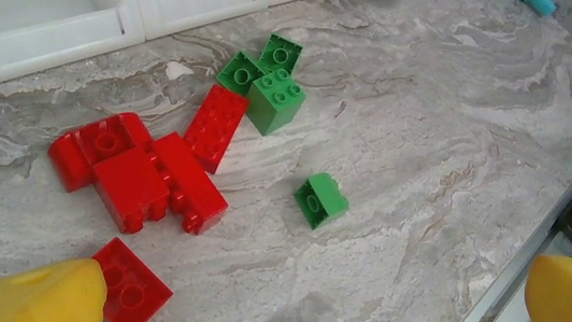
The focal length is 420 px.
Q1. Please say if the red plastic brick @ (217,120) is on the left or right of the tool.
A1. left

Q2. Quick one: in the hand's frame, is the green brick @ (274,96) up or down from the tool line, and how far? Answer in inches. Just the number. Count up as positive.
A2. -2

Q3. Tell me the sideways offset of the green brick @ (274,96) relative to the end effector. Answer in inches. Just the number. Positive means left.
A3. 1

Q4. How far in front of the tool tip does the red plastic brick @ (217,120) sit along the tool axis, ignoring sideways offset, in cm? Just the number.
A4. 22

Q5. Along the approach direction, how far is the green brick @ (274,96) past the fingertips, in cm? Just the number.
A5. 23

